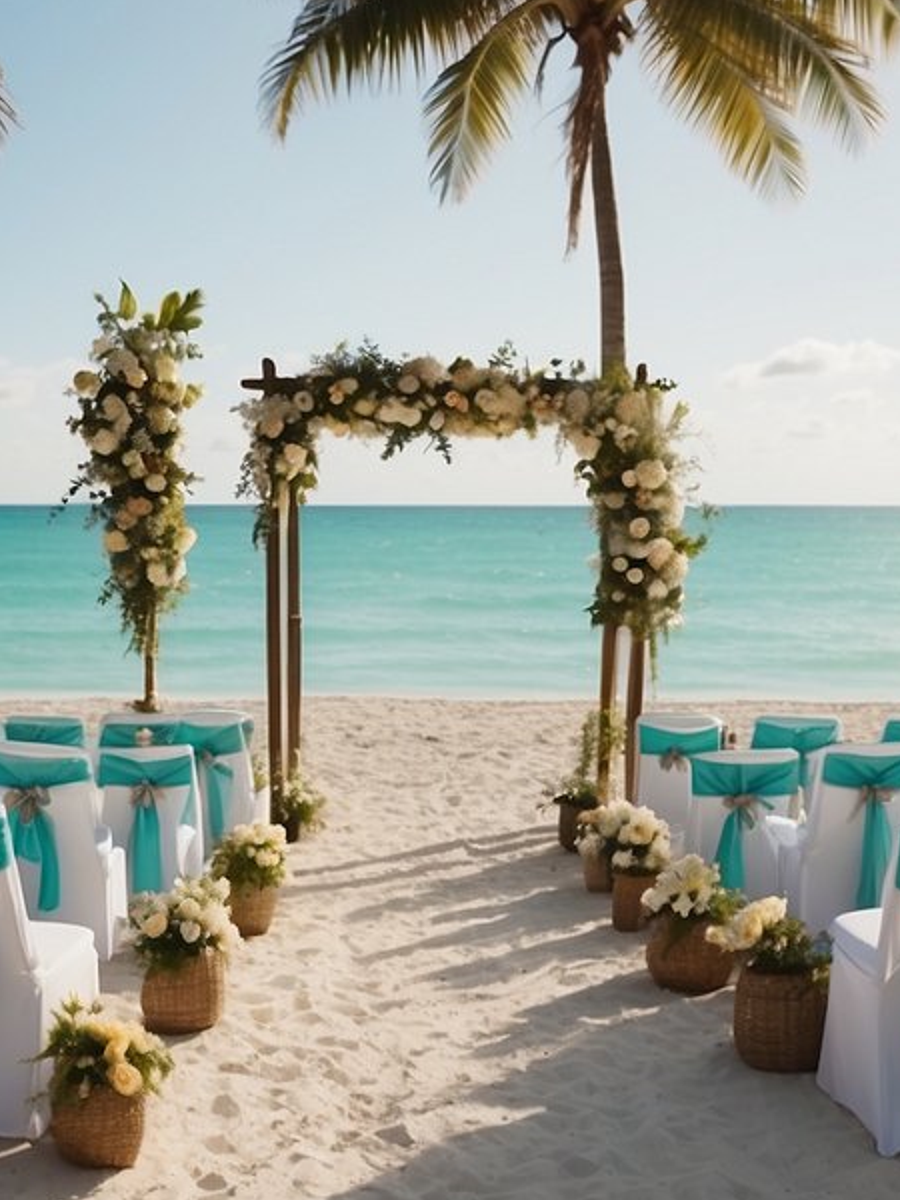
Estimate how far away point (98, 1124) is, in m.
3.615
